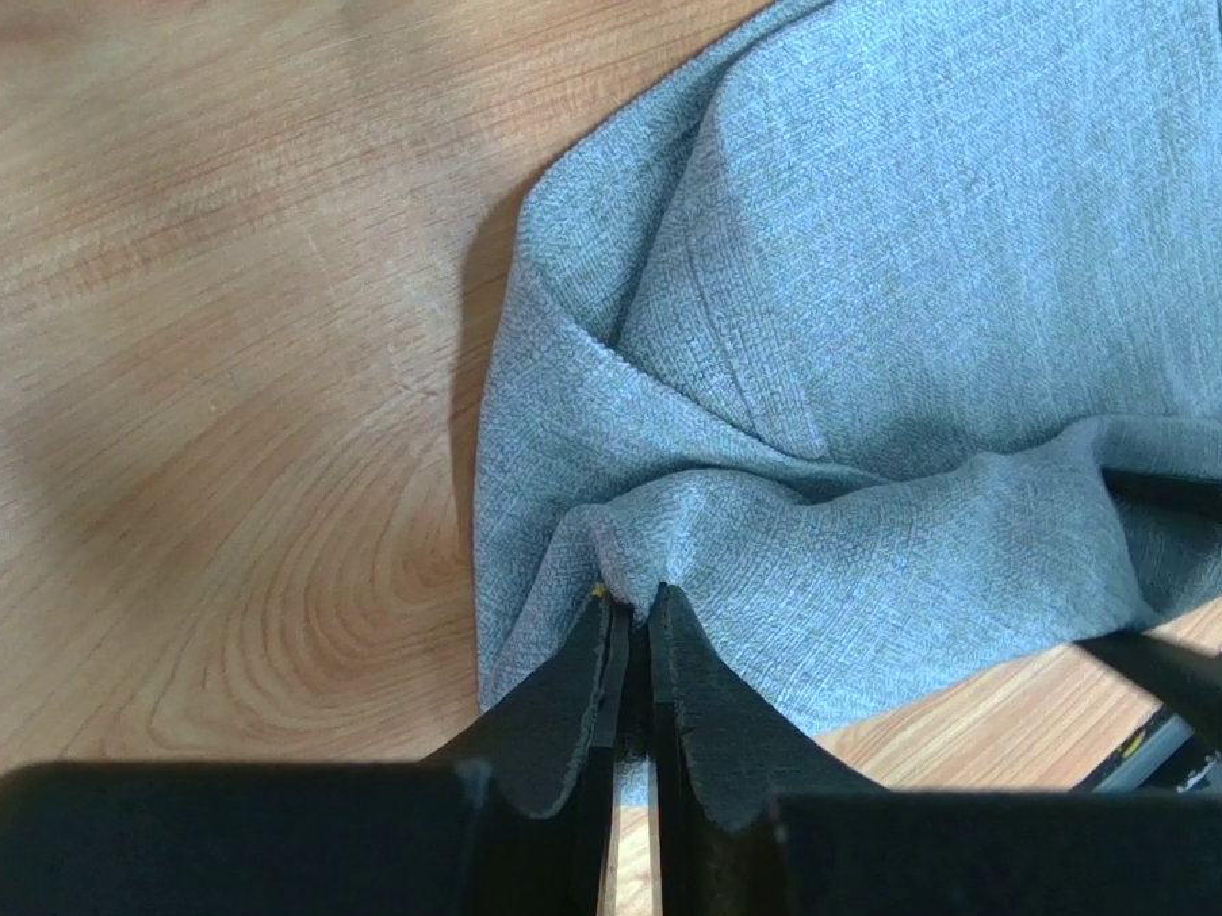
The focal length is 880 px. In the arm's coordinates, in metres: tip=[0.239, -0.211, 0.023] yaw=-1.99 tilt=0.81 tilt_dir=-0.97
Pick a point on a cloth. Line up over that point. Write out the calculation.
Cloth: at (892, 299)
Going straight down, the gripper lands at: (590, 578)
Error right in the picture ≈ 0.069 m
Error up in the picture ≈ 0.052 m
Picture right, in the arm's axes = (cos(yaw), sin(yaw)) = (cos(-1.99), sin(-1.99)) = (-0.407, -0.913)
Picture up, in the arm's axes = (-sin(yaw), cos(yaw)) = (0.913, -0.407)
Move = error right × picture right + error up × picture up = 0.069 × (-0.407, -0.913) + 0.052 × (0.913, -0.407) = (0.019, -0.084) m
Target = tip + move = (0.239, -0.211) + (0.019, -0.084) = (0.258, -0.295) m
Distance to move = √(0.019² + (-0.084)²) = 0.086 m
Lined up to begin with (within 0.02 m)? 0.086 ≥ 0.02, so no
